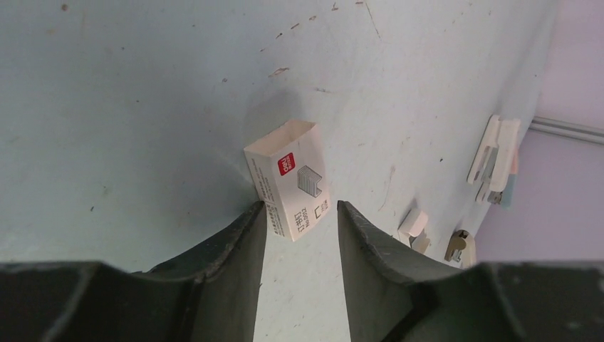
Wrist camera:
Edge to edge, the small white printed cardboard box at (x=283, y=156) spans 3.4 centimetres.
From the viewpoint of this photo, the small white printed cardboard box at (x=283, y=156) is 12.9 centimetres away.
